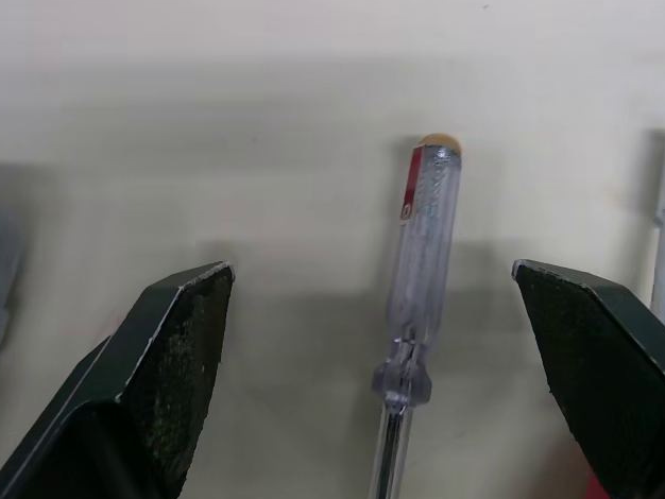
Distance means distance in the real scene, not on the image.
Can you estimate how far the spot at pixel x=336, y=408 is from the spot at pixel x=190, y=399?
3.8cm
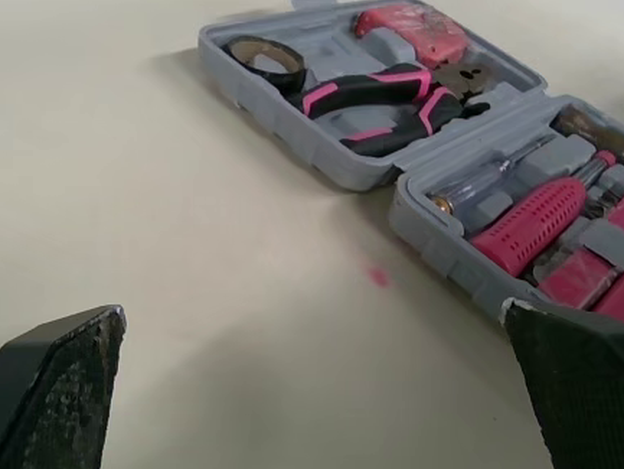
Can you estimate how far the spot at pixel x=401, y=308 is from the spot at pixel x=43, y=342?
15.9cm
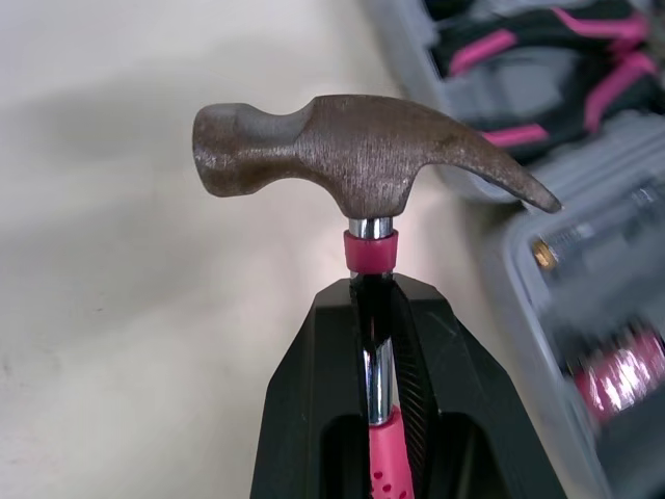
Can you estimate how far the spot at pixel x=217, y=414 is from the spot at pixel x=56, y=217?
8.2cm
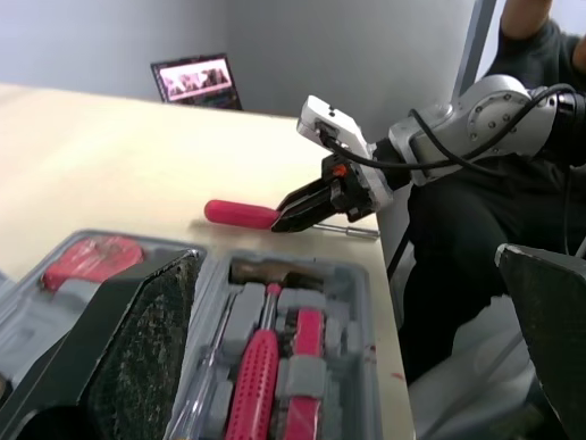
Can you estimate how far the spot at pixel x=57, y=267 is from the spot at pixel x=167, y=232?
10.9cm
